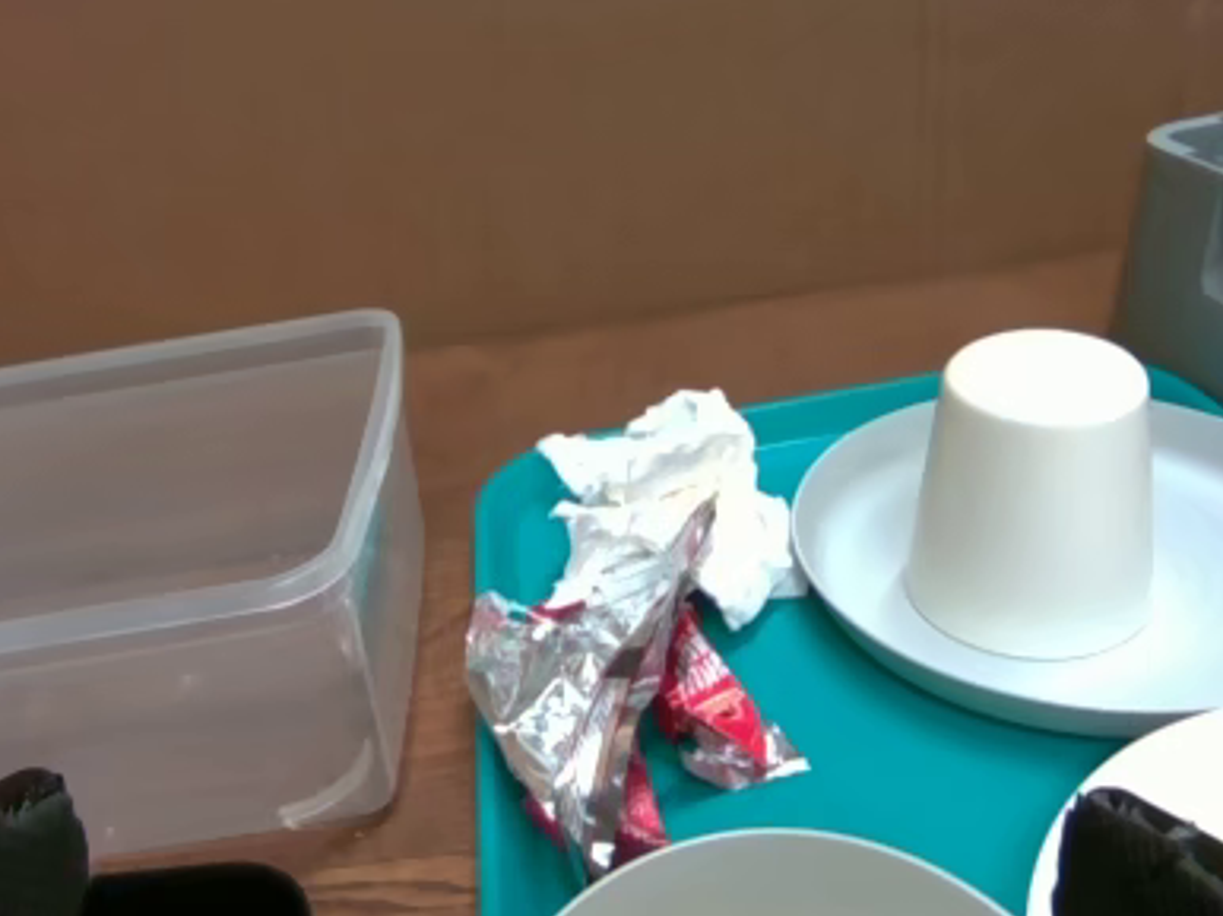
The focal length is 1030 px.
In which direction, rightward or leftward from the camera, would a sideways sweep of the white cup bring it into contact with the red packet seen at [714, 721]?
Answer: leftward
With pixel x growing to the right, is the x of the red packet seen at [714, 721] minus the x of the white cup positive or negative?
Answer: negative
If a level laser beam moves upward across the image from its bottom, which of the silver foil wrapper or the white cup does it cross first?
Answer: the silver foil wrapper
